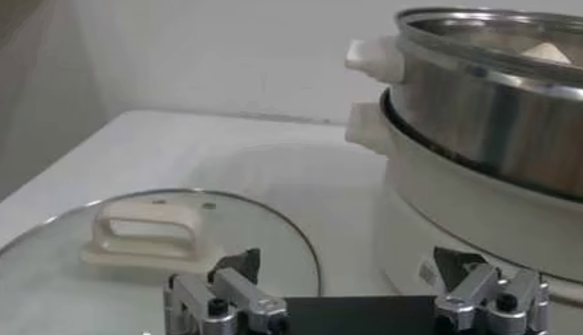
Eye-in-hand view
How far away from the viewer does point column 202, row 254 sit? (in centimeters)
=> About 36.1 centimeters.
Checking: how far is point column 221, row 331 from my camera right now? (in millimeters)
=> I'd estimate 148 millimeters.
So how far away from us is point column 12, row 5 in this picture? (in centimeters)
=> About 69.8 centimeters from the camera.
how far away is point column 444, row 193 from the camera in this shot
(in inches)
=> Maybe 11.4 inches.
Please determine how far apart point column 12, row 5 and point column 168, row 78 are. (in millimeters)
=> I get 257 millimeters.
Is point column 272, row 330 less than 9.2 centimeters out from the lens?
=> Nope
